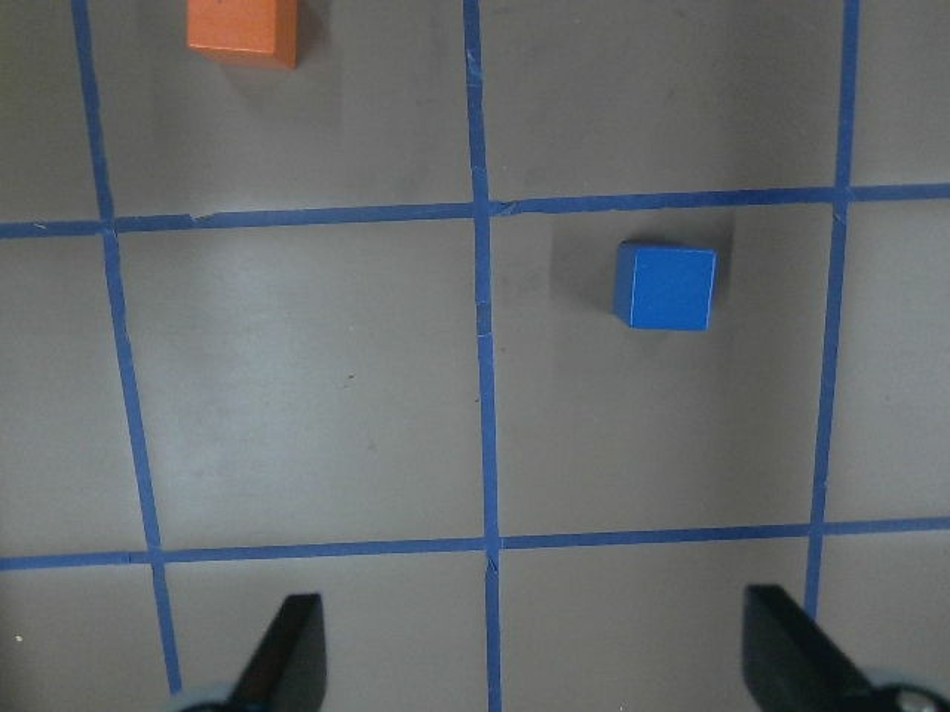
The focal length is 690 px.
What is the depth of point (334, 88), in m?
0.435
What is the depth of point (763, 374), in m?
0.478
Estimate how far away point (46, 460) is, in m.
0.483
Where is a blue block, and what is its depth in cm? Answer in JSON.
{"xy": [664, 282], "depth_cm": 41.4}
